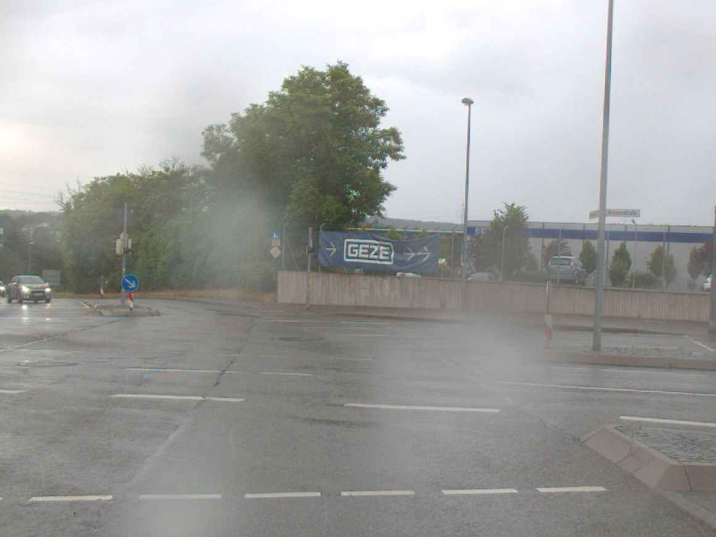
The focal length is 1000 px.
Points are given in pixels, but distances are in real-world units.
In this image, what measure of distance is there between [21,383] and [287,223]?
137 feet

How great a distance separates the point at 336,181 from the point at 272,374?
3315 centimetres

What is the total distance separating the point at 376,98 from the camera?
50.1 m

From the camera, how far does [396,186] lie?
48.8m

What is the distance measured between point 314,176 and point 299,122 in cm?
271

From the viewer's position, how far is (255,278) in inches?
2190

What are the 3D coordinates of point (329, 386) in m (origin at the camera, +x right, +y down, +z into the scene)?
(-0.39, 1.55, 13.67)

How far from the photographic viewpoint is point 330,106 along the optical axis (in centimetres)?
4856

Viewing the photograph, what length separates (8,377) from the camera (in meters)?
14.9

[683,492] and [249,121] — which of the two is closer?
[683,492]

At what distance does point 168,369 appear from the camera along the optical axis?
15937 mm

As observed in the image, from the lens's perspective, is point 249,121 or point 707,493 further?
point 249,121

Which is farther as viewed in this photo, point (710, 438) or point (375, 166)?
point (375, 166)

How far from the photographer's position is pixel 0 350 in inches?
784

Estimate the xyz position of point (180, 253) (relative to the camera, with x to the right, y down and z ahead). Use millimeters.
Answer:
(-14082, -1159, 79622)

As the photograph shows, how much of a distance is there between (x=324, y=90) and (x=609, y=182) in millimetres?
30773

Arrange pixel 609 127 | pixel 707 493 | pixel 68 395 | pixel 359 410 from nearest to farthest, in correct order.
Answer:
pixel 707 493
pixel 359 410
pixel 68 395
pixel 609 127

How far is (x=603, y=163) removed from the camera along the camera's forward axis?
64.9ft

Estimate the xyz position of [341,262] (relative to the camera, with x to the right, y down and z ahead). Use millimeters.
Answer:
(-713, -251, 44483)

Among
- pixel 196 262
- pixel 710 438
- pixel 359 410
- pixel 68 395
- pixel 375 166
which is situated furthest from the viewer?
pixel 196 262

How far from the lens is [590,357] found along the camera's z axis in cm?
1856

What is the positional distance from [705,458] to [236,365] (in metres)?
10.3

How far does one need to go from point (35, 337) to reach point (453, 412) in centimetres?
1563
